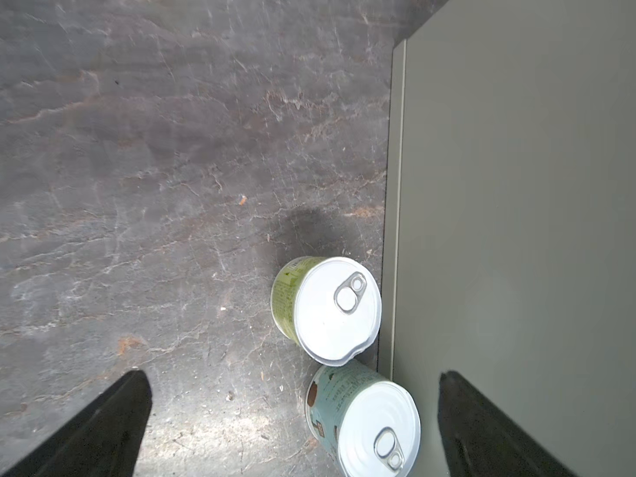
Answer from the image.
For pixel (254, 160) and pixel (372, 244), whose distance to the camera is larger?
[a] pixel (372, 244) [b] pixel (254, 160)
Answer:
a
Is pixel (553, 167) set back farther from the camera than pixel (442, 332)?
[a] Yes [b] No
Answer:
b
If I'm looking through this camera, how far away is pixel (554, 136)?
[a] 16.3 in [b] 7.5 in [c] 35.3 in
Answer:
b
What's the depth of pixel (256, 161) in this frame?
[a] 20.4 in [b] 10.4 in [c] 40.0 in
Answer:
b
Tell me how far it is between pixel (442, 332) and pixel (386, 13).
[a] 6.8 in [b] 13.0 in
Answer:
b
